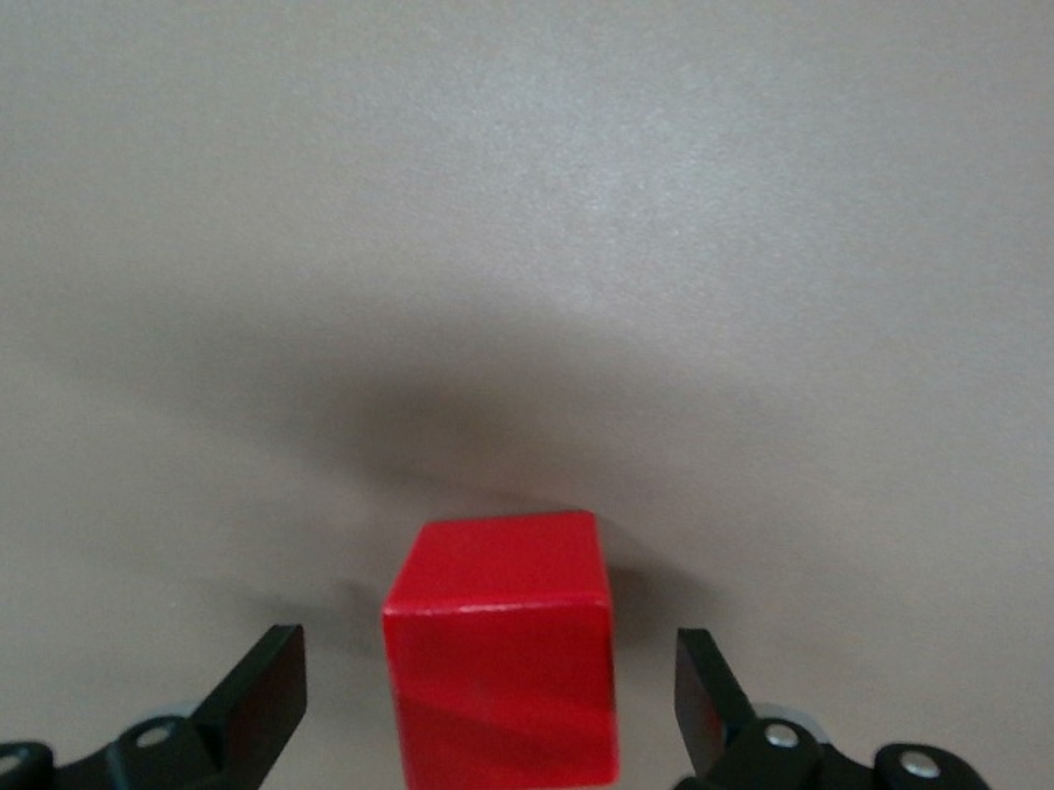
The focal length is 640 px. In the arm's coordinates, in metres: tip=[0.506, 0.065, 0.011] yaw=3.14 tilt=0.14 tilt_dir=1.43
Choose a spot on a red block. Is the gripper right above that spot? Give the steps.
Red block: at (499, 601)
Going straight down, the gripper lands at: (492, 643)
Offset right in the image ≈ 0.005 m
Offset up in the image ≈ 0.028 m
Image right, in the arm's axes = (cos(yaw), sin(yaw)) = (cos(3.14), sin(3.14)) = (-1.000, 0.002)
Image up, in the arm's axes = (-sin(yaw), cos(yaw)) = (-0.002, -1.000)
Move = offset right × image right + offset up × image up = 0.005 × (-1.000, 0.002) + 0.028 × (-0.002, -1.000) = (-0.005, -0.028) m
Target = tip + move = (0.506, 0.065) + (-0.005, -0.028) = (0.501, 0.037) m
Distance to move = √((-0.005)² + (-0.028)²) = 0.028 m
Lined up (within 0.02 m)? 0.028 ≥ 0.02, so no
